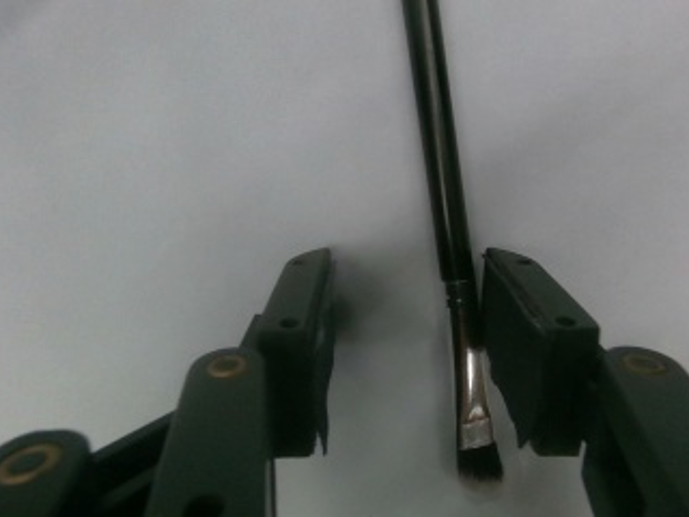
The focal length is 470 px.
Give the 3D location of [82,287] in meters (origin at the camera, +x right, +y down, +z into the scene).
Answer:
(-0.061, 0.007, 0.111)

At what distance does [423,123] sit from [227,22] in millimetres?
47

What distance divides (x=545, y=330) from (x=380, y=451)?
0.208 ft

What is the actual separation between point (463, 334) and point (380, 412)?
0.092 ft

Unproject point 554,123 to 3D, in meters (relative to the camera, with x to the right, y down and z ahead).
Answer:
(0.046, -0.030, 0.100)

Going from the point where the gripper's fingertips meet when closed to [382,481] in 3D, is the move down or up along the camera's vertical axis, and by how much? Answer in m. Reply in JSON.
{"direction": "down", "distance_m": 0.048}

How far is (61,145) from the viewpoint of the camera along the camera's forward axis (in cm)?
10.6

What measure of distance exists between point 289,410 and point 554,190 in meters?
0.074

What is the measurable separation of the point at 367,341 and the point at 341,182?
37 mm

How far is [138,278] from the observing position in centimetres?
11.0

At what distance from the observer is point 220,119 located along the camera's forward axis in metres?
0.104

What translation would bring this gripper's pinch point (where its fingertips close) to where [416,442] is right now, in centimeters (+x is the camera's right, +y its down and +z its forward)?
(0.3, 3.8, 0.0)

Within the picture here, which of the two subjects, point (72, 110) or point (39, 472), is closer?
point (39, 472)

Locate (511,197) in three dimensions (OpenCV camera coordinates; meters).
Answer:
(0.037, -0.014, 0.103)

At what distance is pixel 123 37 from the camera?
10.2 cm

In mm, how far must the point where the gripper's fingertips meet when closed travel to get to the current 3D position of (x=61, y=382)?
86

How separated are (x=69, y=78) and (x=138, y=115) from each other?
1.7 cm

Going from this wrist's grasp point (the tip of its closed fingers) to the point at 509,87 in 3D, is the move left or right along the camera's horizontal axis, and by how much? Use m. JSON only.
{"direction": "right", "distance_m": 0.021}

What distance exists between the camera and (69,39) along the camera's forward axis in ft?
0.337

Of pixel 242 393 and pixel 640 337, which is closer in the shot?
pixel 242 393

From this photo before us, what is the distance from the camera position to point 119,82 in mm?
104

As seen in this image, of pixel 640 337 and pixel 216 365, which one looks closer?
pixel 216 365

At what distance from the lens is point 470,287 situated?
0.343ft

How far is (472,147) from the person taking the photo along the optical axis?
0.102 m

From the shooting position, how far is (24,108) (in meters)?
0.105
